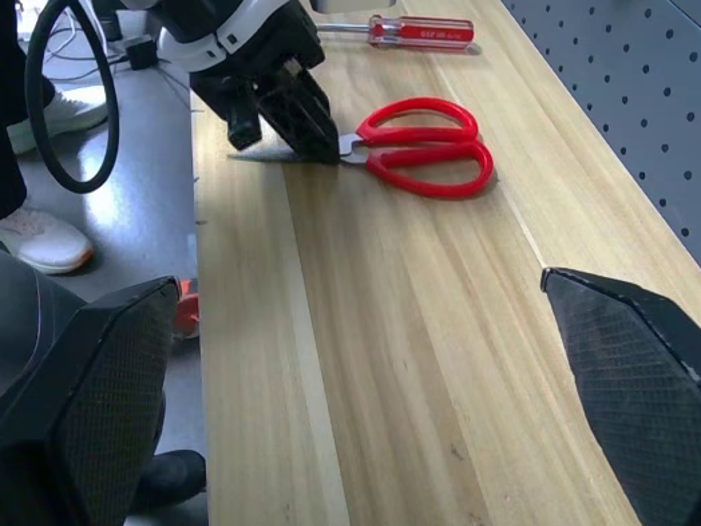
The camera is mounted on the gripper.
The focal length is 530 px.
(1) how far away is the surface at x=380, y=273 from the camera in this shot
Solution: 0.289 m
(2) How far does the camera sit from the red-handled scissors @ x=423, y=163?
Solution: 0.345 m
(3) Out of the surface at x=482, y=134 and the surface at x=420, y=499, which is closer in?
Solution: The surface at x=420, y=499
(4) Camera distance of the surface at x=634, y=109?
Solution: 0.363 m
